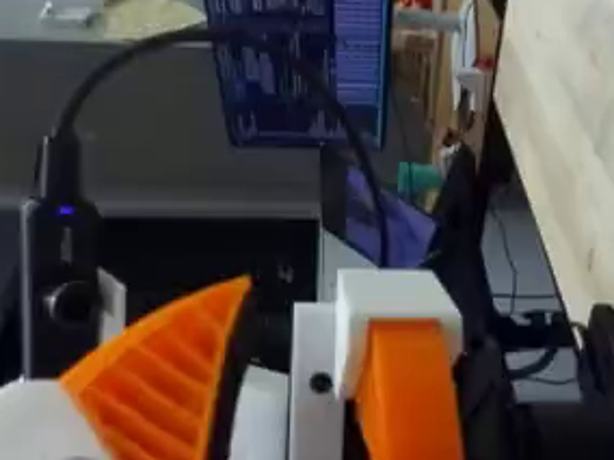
Prompt: Nearer to camera: pixel (310, 458), or pixel (11, 68)?
Response: pixel (310, 458)

Prompt: I'm wondering how far pixel (150, 126) is from pixel (310, 458). Answer in meters.
Response: 3.05 m

Prompt: distance camera pixel (7, 57)
Answer in meters.
Response: 2.80 m

Prompt: From this vantage point, how far off is pixel (439, 102), in meters?
Response: 1.51 m

Prompt: From the camera's point of view, is pixel (565, 154) more than 1 m away? Return a boolean.
Response: false

